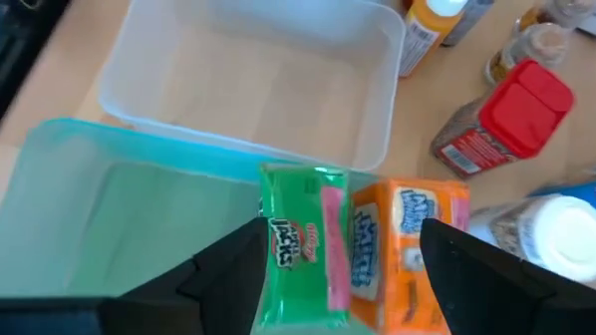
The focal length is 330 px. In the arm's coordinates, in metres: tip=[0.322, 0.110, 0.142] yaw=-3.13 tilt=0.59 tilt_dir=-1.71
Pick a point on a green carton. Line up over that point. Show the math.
Green carton: pixel (302, 261)
Going straight down, the gripper lands at: (336, 236)
Gap right in the picture ≈ -0.014 m
Gap up in the picture ≈ -0.011 m
Picture right, in the arm's axes = (cos(yaw), sin(yaw)) = (cos(-3.13), sin(-3.13)) = (-1.000, -0.012)
Picture up, in the arm's axes = (-sin(yaw), cos(yaw)) = (0.012, -1.000)
Move = gap right × picture right + gap up × picture up = -0.014 × (-1.000, -0.012) + (-0.011) × (0.012, -1.000) = (0.014, 0.011) m
Target = tip + move = (0.322, 0.110) + (0.014, 0.011) = (0.336, 0.121) m
Length of the move = √(0.014² + 0.011²) = 0.018 m
Already lined up (within 0.02 m)? 0.018 < 0.02, so yes
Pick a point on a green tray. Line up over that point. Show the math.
Green tray: pixel (121, 199)
Going straight down, the gripper lands at: (336, 236)
Gap right in the picture ≈ -0.147 m
Gap up in the picture ≈ 0.031 m
Picture right, in the arm's axes = (cos(yaw), sin(yaw)) = (cos(-3.13), sin(-3.13)) = (-1.000, -0.012)
Picture up, in the arm's axes = (-sin(yaw), cos(yaw)) = (0.012, -1.000)
Move = gap right × picture right + gap up × picture up = -0.147 × (-1.000, -0.012) + 0.031 × (0.012, -1.000) = (0.147, -0.029) m
Target = tip + move = (0.322, 0.110) + (0.147, -0.029) = (0.469, 0.081) m
Length of the move = √(0.147² + (-0.029)²) = 0.150 m
Already lined up (within 0.02 m)? 0.150 ≥ 0.02, so no
